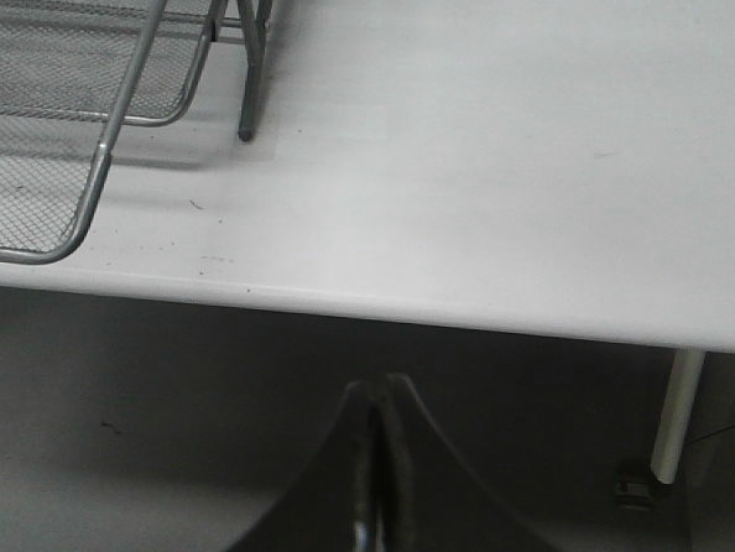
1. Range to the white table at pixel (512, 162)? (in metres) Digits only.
0.407
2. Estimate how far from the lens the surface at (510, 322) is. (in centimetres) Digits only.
36.3
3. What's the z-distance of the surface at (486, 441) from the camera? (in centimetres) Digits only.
101.3
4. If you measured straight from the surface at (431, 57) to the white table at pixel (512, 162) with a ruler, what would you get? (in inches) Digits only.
4.2
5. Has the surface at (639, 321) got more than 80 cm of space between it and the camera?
No
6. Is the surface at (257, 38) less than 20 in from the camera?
Yes
